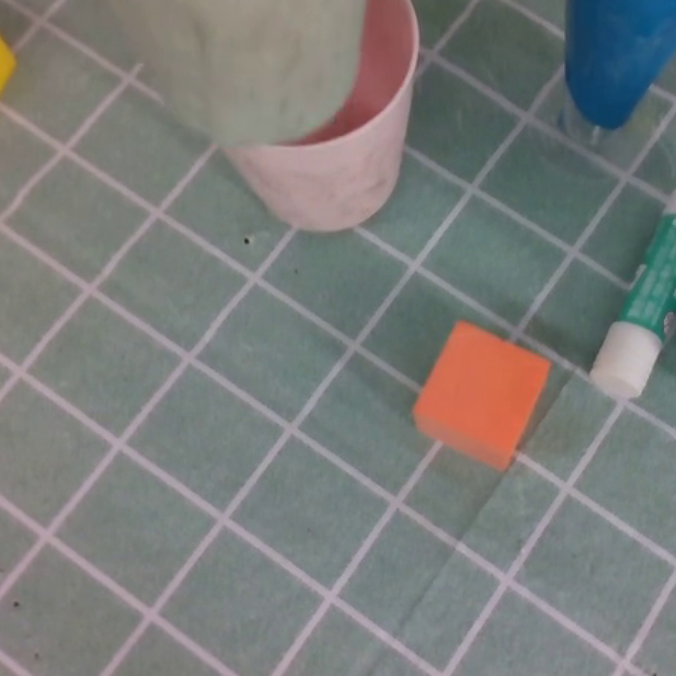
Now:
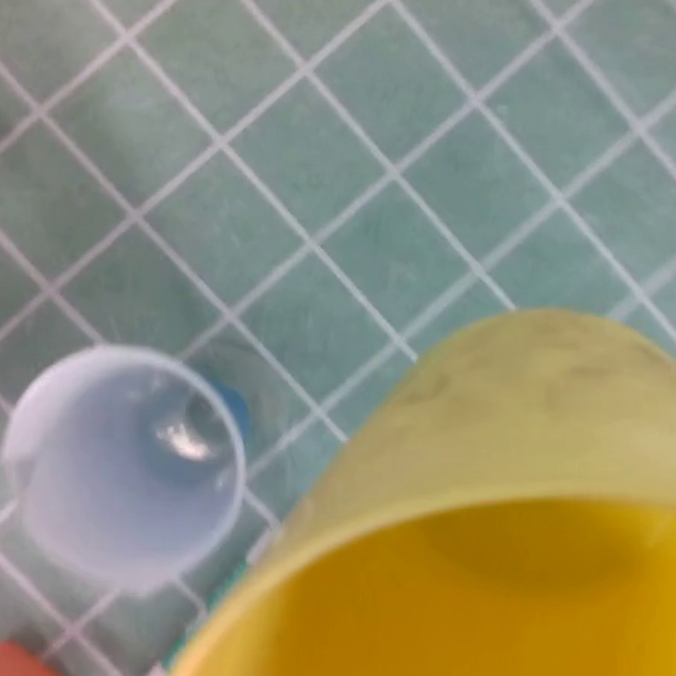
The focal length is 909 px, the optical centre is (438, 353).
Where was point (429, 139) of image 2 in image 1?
out of view
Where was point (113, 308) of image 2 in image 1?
[485, 59]
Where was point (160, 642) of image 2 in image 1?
[600, 329]
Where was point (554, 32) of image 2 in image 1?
out of view
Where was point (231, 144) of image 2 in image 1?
out of view
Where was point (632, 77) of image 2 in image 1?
out of view
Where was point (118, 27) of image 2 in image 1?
out of view
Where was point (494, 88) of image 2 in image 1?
out of view
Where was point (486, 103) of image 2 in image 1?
out of view
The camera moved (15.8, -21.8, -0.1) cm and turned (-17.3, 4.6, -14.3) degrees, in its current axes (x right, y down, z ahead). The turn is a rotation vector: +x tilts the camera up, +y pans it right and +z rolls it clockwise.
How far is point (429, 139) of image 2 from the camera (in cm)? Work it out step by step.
In image 1: out of view, so can't triangulate
Estimated depth ≈ 35.3 cm
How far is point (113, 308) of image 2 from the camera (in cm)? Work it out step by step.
In image 1: (485, 59)
Lens distortion: small
Without the rotation = (485, 59) rotated by (17.3, -4.6, 14.3) degrees = (534, -267)
Disparity in y = -267 - 308 = -575 px
Pixels from centre = -267 - 353 = -620 px
Depth = (focal length * move down - pixels from centre * move ahead) / disparity = (909 * (-21.8) - (-620) * (-0.1)) / (-575) = (-19816.2 - 62) / (-575) = -19878.2 / (-575) = 34.6 cm
